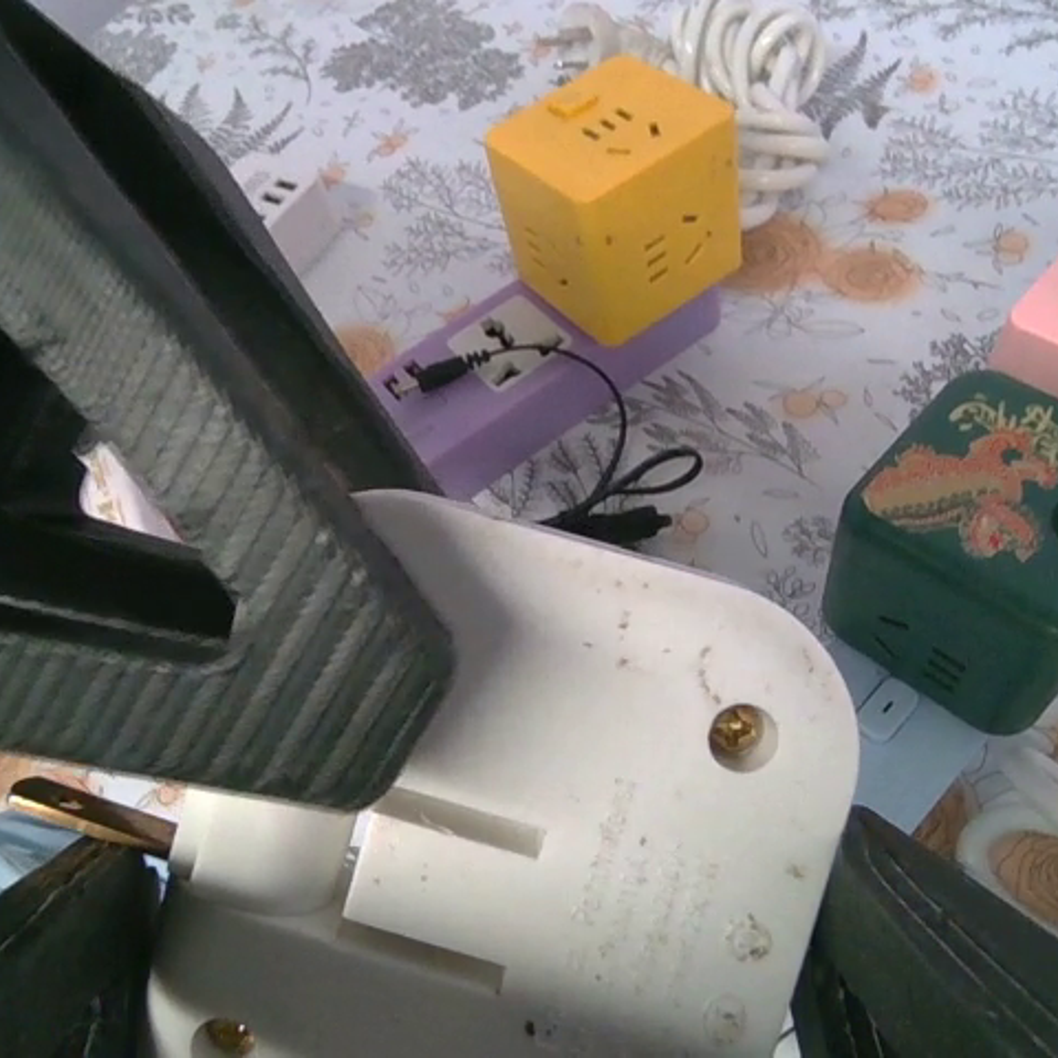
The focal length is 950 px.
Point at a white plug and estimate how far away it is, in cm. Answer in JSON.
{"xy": [289, 199], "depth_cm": 41.0}
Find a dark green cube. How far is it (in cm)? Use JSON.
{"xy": [1017, 512], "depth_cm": 19.9}
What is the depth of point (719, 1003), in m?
0.080
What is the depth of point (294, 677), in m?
0.066
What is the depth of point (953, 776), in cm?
23.0
